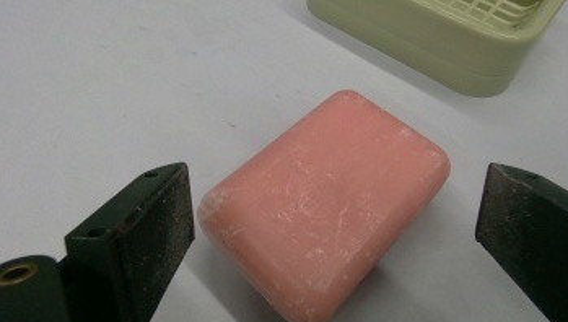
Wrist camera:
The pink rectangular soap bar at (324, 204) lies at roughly 10.8 cm from the camera.
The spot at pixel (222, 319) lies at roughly 11.9 cm from the camera.
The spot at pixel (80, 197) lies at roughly 14.5 cm from the camera.
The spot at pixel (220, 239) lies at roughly 9.4 cm from the camera.
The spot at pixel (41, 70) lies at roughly 18.3 cm from the camera.
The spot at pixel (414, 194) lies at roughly 10.9 cm from the camera.
